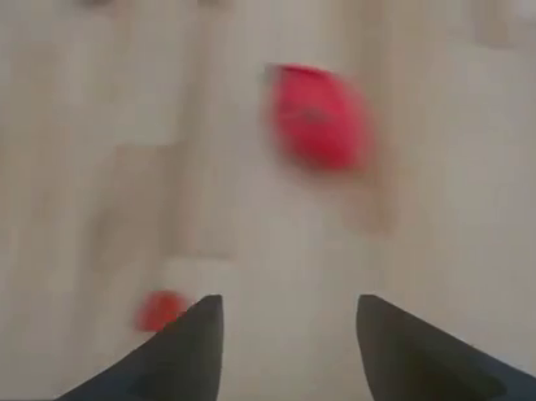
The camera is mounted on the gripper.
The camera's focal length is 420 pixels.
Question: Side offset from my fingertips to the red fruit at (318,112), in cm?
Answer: 2.3 cm right to line up with the red fruit at (318,112).

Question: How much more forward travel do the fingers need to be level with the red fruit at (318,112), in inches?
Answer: The red fruit at (318,112): 5.6 in.

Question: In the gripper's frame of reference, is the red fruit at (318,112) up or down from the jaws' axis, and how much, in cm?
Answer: The gripper's vertical error to the red fruit at (318,112), expressed in its own frame, is 3.9 cm up.

